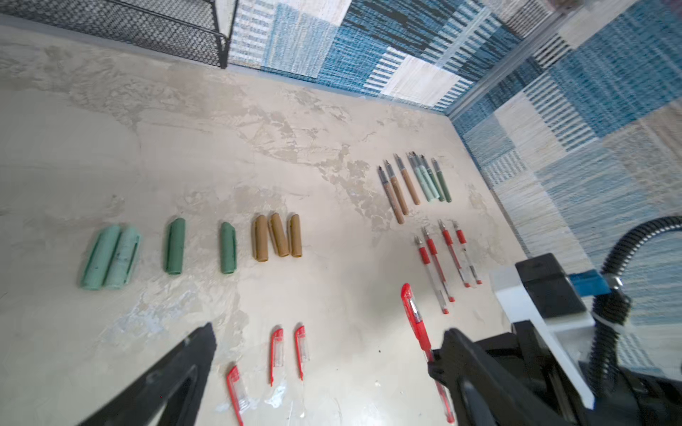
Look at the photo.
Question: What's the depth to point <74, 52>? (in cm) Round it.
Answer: 31

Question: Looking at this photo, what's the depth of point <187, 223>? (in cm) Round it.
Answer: 29

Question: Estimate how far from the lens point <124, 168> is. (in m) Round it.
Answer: 0.28

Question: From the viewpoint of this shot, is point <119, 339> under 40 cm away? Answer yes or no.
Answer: Yes

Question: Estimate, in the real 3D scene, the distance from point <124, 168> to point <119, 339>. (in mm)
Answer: 173

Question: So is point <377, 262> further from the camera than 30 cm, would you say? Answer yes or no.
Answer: Yes

